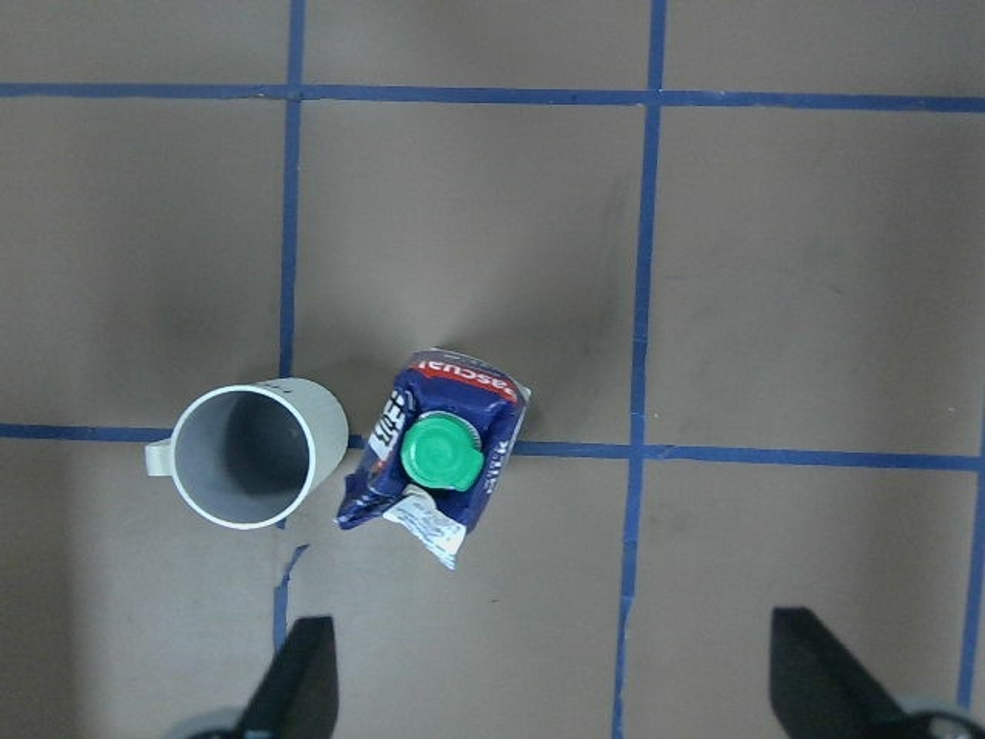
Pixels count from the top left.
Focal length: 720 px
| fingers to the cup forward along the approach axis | 34.0 centimeters |
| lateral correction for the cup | left |
